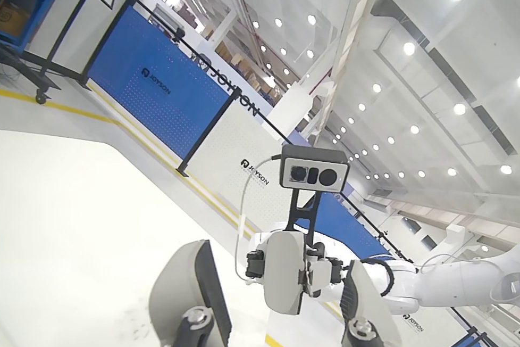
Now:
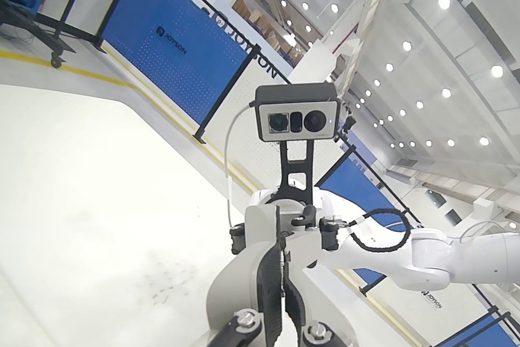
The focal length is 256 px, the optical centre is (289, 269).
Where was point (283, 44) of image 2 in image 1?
[263, 85]
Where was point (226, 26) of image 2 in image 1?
[208, 69]
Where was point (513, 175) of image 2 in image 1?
[481, 202]
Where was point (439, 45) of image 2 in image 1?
[406, 87]
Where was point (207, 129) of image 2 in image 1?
[189, 163]
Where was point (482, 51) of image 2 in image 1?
[445, 91]
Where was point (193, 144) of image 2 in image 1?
[175, 177]
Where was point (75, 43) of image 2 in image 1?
[60, 81]
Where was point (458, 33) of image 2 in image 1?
[422, 76]
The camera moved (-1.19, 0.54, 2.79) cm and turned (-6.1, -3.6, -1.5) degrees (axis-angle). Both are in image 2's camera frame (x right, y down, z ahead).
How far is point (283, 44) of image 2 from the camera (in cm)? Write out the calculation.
Match in image 1: (263, 85)
Lens distortion: too large to triangulate
Depth ≈ 609.0 cm
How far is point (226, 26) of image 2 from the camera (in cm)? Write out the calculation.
Match in image 1: (208, 69)
Lens distortion: too large to triangulate
Depth ≈ 253.6 cm
